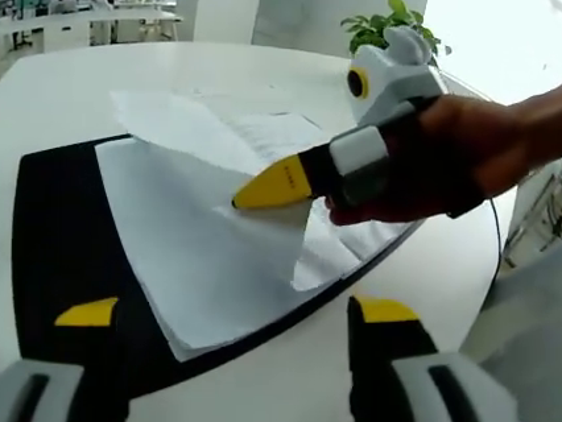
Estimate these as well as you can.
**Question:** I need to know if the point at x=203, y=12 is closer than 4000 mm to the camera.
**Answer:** Yes

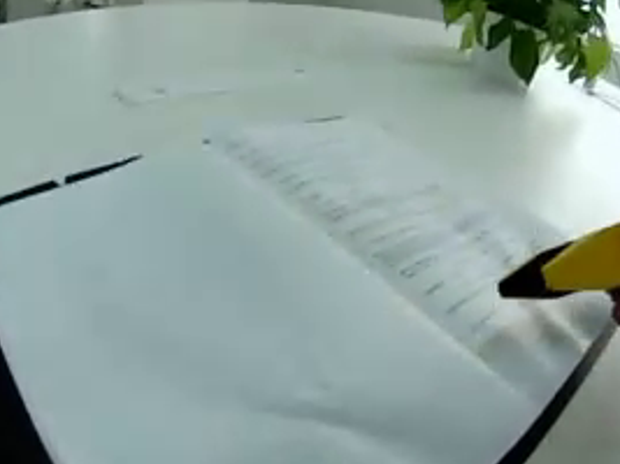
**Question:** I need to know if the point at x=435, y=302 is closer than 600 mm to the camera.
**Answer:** Yes

